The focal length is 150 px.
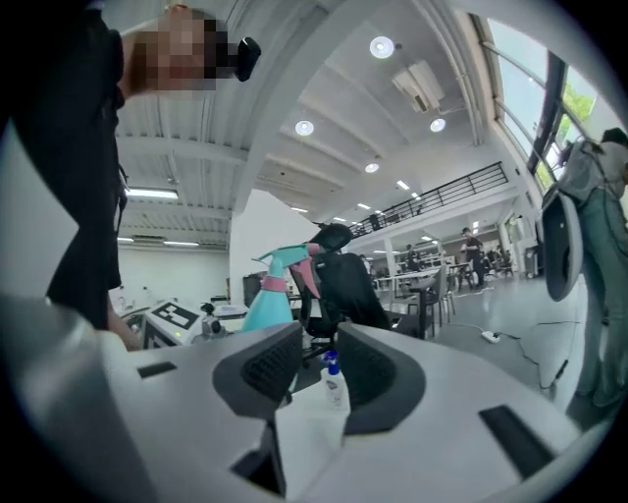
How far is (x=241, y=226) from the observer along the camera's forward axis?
9.958 feet

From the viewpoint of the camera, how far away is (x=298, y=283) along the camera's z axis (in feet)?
4.42

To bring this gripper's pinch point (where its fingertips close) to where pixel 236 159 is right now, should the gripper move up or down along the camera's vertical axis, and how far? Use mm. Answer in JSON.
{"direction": "up", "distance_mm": 1269}

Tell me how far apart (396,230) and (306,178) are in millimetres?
4535

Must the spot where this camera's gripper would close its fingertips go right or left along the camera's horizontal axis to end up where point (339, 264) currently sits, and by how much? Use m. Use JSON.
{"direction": "right", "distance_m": 0.104}

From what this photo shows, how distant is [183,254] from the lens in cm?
397.8

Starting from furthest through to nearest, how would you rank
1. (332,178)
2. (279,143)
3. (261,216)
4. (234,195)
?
1. (332,178)
2. (279,143)
3. (261,216)
4. (234,195)

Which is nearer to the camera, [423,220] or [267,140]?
[267,140]

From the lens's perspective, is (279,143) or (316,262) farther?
(279,143)

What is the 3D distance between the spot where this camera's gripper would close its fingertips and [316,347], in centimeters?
170.5

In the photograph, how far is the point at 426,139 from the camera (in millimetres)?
4019

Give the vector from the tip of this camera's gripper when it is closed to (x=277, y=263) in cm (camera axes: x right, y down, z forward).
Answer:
(-5.2, -3.5, 9.5)

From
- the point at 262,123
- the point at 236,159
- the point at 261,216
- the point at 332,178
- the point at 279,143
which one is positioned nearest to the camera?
the point at 262,123

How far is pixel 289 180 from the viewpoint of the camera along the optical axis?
6.46 meters

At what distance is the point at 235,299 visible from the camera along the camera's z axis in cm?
254.1

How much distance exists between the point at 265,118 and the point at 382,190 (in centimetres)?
582.1

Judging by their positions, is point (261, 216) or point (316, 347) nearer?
point (316, 347)

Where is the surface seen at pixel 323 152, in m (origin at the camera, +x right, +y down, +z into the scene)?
(0.136, -3.819, 5.165)

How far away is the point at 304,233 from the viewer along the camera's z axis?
15.524 ft

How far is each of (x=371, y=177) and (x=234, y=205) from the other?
5700 millimetres

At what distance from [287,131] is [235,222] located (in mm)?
3611

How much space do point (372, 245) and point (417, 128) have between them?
4.96 m

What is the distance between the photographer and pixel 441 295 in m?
1.38

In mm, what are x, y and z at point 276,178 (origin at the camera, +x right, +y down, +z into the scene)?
(-1973, -3291, 6193)

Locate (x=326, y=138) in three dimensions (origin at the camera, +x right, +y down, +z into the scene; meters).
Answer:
(0.228, -3.999, 4.520)

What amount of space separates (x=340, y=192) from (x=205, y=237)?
625.6 centimetres

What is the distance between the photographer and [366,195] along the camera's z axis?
6.36 metres
